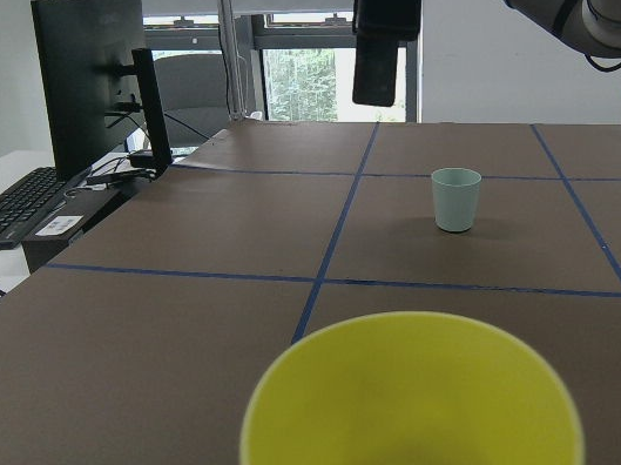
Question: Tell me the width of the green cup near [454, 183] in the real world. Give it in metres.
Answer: Approx. 0.068 m

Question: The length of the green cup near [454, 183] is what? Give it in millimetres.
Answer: Approx. 104 mm

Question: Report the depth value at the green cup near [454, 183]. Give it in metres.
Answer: Approx. 0.877 m

